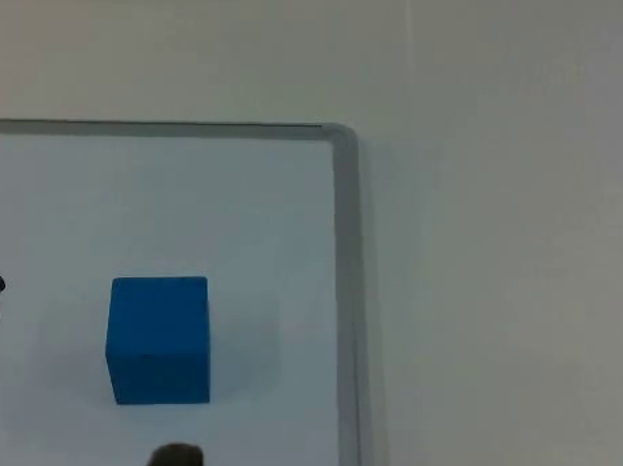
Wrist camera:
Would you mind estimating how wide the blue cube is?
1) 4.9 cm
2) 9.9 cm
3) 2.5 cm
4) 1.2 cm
1)
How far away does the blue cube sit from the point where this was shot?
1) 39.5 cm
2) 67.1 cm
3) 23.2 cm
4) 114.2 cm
1)
